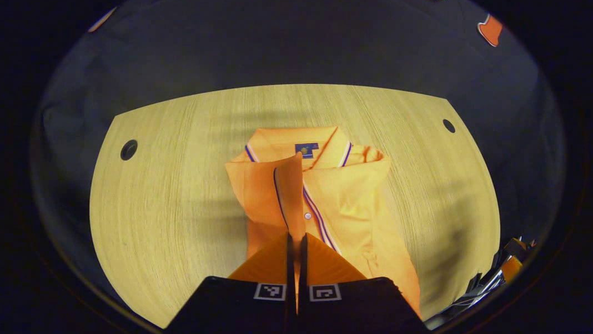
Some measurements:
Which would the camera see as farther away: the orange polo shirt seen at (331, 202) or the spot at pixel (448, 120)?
the spot at pixel (448, 120)
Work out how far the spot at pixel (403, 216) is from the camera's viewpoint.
roughly 26.2 cm
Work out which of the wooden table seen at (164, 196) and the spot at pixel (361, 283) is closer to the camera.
the spot at pixel (361, 283)
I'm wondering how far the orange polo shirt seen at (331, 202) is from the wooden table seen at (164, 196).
roughly 29.1 cm
